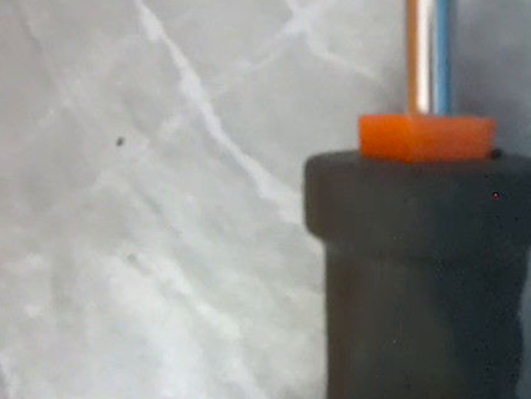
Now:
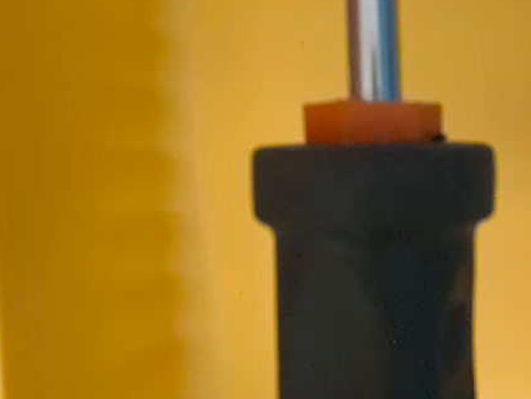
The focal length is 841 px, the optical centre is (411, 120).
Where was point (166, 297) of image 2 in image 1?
out of view
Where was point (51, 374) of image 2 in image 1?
out of view
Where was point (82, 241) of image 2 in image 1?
out of view
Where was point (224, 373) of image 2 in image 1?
out of view
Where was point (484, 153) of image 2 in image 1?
moved
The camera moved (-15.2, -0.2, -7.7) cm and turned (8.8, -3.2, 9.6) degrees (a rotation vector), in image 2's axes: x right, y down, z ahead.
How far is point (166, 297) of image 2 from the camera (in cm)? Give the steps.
In image 1: out of view, so can't triangulate
Depth ~ 21.6 cm
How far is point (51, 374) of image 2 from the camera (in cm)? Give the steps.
In image 1: out of view, so can't triangulate
Depth ~ 17.8 cm
